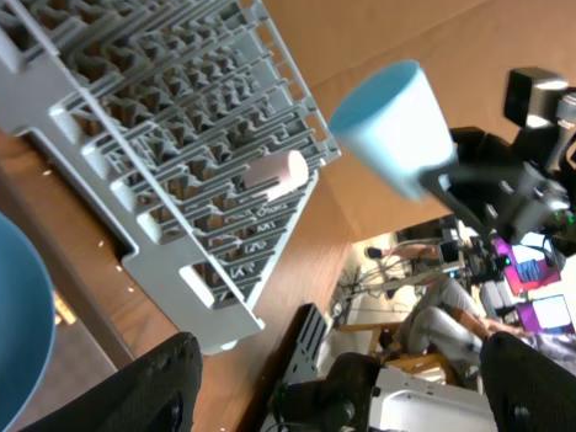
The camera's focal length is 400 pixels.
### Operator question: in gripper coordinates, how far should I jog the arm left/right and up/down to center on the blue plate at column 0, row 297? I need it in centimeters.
It's 26.5 cm left and 12.2 cm down.

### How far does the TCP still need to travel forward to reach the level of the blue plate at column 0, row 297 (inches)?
About 6.8 in along the axis.

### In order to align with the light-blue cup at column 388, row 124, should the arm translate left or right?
Right, that's it.

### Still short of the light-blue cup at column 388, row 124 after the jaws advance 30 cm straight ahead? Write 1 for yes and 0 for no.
0

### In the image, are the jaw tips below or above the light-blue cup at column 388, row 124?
The jaw tips appear below the light-blue cup at column 388, row 124 in the image.

